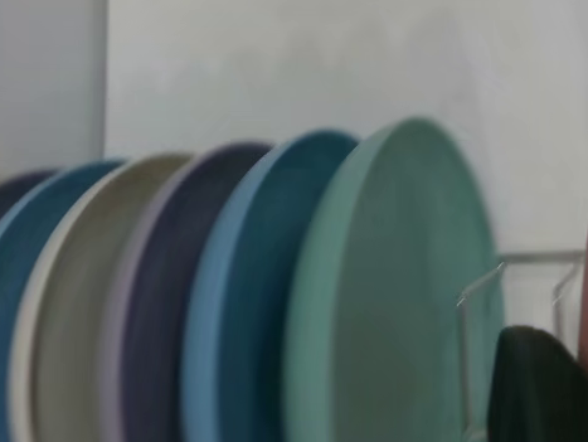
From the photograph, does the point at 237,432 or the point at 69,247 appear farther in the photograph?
the point at 69,247

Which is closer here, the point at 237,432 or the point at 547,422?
the point at 547,422

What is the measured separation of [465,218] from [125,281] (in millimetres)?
160

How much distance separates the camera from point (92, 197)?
1.011ft

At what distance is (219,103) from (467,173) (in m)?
0.20

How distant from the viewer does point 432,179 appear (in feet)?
1.06

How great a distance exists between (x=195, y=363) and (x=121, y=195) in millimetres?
105

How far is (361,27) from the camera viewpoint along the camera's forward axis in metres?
0.44

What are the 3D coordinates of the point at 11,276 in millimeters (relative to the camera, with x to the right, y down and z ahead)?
(-111, 22, 305)

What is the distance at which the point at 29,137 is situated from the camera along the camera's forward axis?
501 mm

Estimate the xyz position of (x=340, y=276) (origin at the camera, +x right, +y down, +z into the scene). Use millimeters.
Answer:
(15, 17, 243)

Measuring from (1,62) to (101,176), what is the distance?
188 mm

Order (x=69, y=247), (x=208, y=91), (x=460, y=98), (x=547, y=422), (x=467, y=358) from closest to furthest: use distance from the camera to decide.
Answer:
(x=547, y=422), (x=69, y=247), (x=467, y=358), (x=460, y=98), (x=208, y=91)

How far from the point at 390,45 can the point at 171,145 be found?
156 mm

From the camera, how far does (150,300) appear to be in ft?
0.86

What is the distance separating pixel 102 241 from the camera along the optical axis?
0.31 m

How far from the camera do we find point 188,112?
494mm

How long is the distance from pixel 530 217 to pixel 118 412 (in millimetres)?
239

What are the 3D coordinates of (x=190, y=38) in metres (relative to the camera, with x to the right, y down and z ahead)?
(-0.067, -0.118, 0.497)

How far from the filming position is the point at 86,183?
0.34m

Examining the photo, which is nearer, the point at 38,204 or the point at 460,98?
the point at 38,204

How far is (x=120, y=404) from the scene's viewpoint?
0.815 ft

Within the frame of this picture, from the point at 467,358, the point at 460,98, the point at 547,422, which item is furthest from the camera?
the point at 460,98
